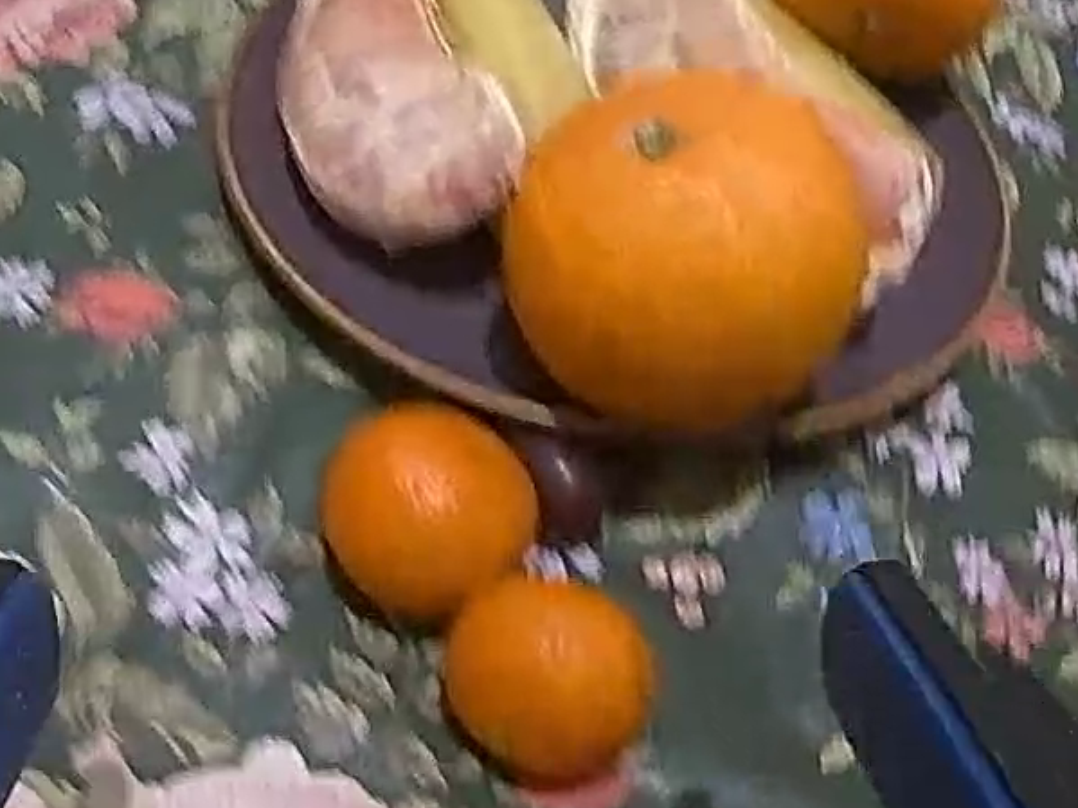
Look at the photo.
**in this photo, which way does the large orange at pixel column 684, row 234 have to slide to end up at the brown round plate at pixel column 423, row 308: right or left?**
Left.

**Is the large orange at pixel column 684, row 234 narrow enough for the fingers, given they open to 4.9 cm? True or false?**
False.

